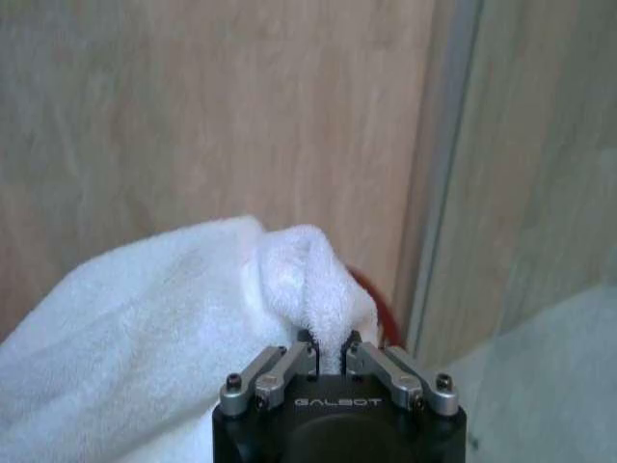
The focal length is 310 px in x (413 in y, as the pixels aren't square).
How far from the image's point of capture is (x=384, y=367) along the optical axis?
14.1 cm

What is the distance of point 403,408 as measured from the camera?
12.5 cm

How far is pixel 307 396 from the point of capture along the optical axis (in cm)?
12.9

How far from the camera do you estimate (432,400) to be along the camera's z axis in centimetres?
12.5
